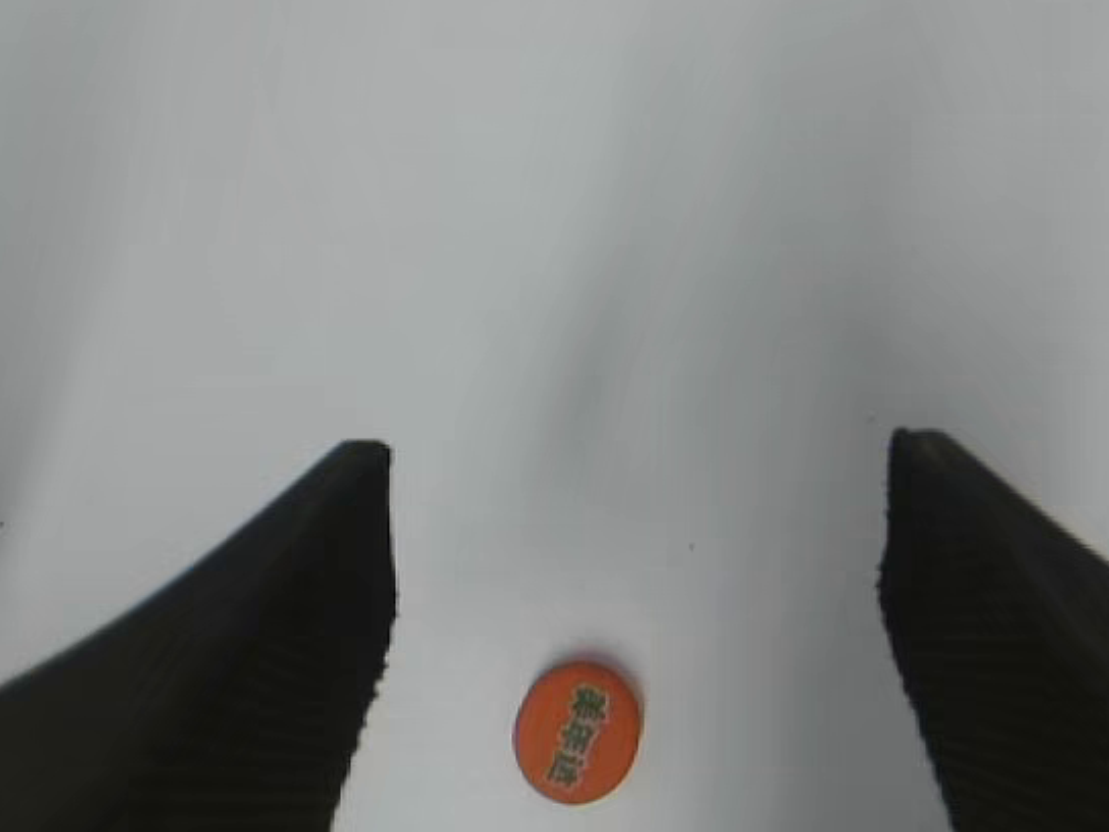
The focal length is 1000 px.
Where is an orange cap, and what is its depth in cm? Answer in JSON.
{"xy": [579, 714], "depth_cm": 22.9}
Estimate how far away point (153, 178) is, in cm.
26.8
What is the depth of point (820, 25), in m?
0.280
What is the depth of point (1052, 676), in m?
0.078
